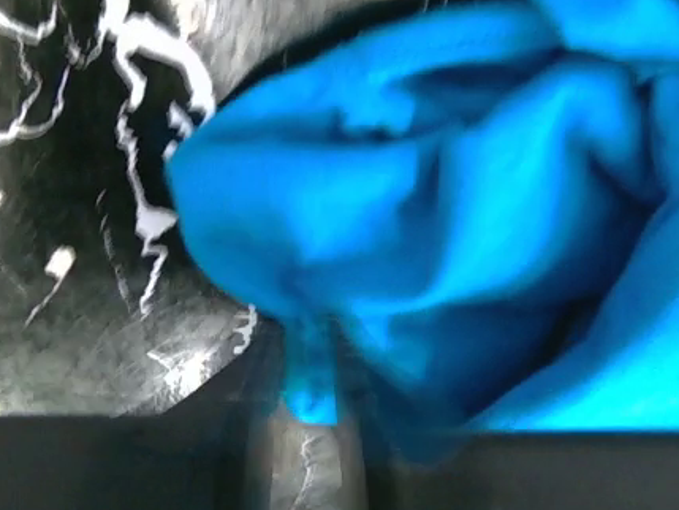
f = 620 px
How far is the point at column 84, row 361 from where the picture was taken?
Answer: 14.0 centimeters from the camera.
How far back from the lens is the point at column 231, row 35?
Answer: Around 11.7 centimeters.
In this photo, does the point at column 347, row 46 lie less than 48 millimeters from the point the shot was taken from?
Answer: No
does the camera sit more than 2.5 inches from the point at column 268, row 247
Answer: Yes
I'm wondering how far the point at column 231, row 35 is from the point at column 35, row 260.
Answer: It comes to 6.0 centimeters.
